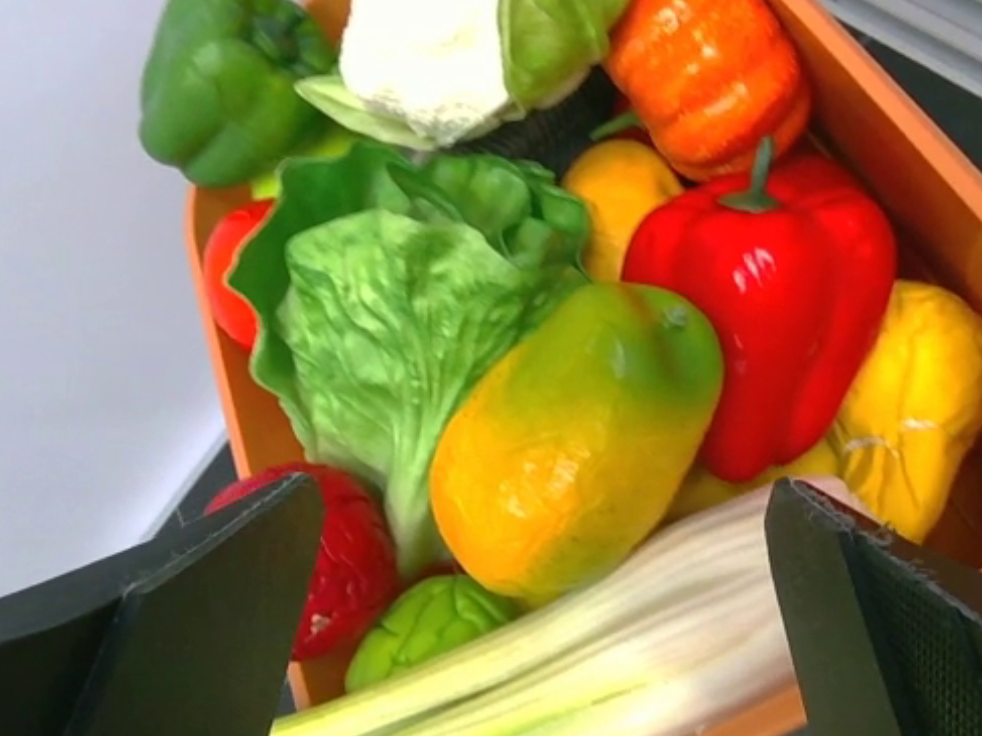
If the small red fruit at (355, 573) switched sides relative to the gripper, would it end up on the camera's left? no
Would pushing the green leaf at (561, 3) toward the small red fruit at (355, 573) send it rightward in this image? no
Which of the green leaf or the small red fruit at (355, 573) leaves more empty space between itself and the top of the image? the small red fruit
